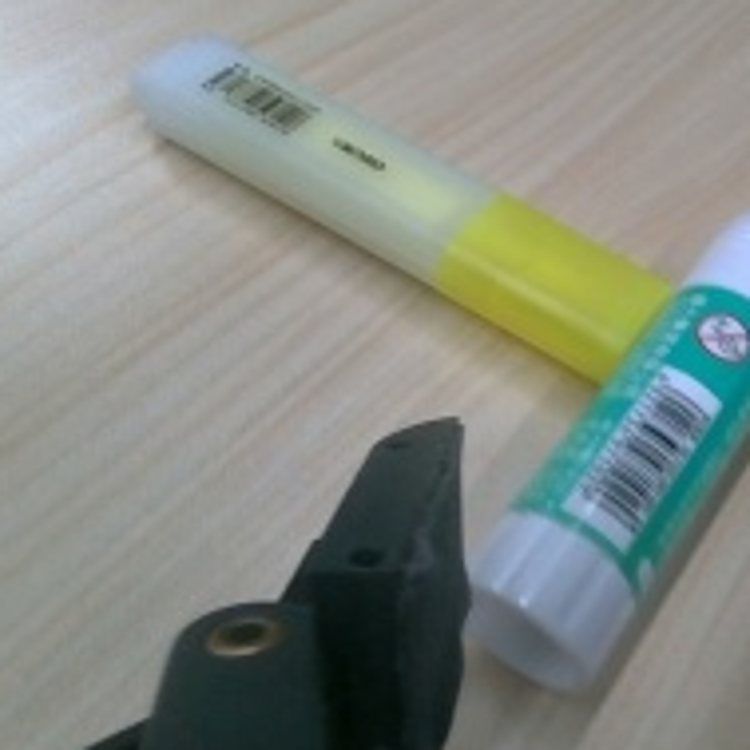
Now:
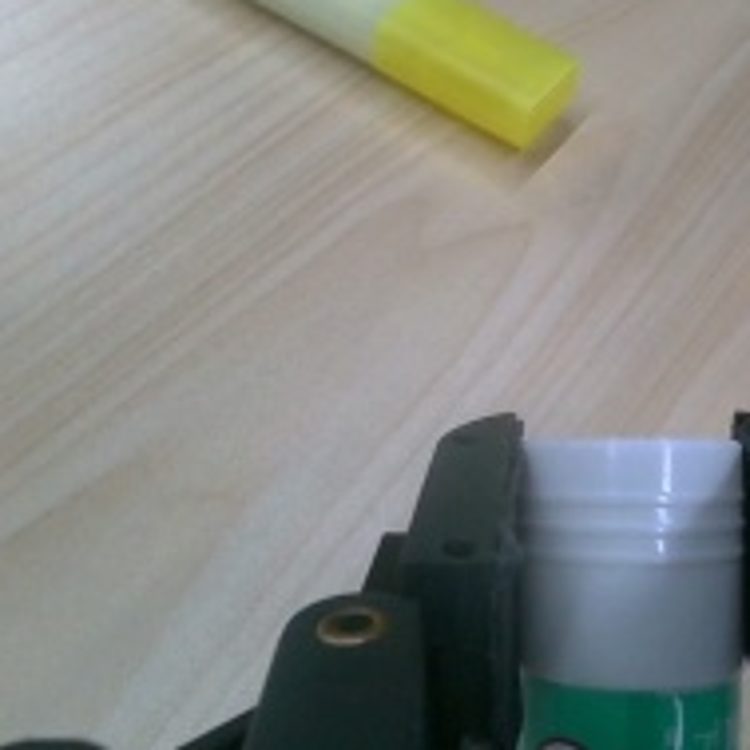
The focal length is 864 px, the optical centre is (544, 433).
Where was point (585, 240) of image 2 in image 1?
hidden
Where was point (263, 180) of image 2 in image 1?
[308, 434]
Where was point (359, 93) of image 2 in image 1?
[416, 317]
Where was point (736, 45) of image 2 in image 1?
out of view
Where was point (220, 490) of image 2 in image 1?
out of view
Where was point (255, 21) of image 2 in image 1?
[297, 230]
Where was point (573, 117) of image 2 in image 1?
hidden
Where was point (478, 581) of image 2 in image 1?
on the gripper
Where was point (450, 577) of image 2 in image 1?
on the gripper
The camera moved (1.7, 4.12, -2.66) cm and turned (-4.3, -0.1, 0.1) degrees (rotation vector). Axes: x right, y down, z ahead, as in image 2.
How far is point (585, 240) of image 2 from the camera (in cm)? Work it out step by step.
Match in image 1: hidden, so can't triangulate
Depth by eye ≈ 18.4 cm
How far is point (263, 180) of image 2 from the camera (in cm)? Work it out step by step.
Match in image 1: (308, 434)
Lens distortion: small
With the camera's turn undone = (308, 434) rotated by (4.3, 0.1, -0.1) degrees = (309, 369)
Parallax in y = 369 - 180 = 189 px
Pixels from centre = 369 - 433 = -64 px
Depth = (focal length × move down - pixels from centre × move ahead) / parallax = (864 × 4.12 - (-64) × (-2.66)) / 189 = (3559.68 - 170.24) / 189 = 3389.44 / 189 = 17.9 cm
